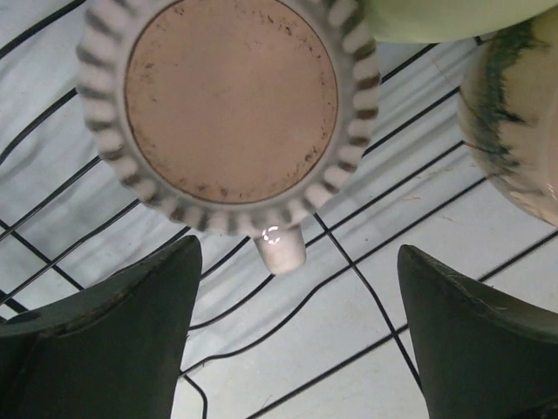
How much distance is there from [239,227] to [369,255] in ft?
0.472

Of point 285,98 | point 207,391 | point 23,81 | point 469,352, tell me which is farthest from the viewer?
point 207,391

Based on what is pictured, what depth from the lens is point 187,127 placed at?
107 mm

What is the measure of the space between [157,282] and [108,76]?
0.189 ft

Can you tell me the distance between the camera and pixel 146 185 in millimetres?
117

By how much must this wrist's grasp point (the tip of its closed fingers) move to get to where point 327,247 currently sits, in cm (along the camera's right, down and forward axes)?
(2.4, 0.6, 9.4)

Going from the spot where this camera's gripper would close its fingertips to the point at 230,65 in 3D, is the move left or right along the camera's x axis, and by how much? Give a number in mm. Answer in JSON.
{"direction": "left", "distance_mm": 20}

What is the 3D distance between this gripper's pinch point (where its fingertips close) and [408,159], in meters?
0.112

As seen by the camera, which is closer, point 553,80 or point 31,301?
point 553,80

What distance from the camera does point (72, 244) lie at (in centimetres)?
23.1

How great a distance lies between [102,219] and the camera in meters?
0.226

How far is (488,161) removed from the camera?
150mm

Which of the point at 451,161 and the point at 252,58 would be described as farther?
the point at 451,161

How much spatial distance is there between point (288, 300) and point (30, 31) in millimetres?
207

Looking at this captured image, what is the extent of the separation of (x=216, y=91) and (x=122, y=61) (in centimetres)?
2.5

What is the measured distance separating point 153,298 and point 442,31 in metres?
0.119

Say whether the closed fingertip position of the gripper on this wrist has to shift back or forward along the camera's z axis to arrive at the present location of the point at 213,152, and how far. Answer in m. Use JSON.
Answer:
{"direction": "back", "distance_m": 0.038}

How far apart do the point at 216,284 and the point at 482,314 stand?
0.630ft

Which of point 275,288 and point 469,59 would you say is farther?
point 275,288

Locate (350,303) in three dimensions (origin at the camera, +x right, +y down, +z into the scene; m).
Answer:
(0.051, 0.066, 0.262)

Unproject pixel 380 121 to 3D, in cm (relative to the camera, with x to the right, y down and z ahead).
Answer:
(5.8, -5.0, 21.1)

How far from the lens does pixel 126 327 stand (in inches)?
3.48

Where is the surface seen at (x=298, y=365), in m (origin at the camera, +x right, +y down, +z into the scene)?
(0.015, 0.118, 0.283)

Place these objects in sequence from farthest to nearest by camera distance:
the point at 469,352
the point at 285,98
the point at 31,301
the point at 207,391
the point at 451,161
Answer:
the point at 207,391 > the point at 31,301 > the point at 451,161 > the point at 285,98 > the point at 469,352

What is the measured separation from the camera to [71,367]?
0.068 meters

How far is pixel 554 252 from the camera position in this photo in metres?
0.256

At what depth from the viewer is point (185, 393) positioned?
28.8 cm
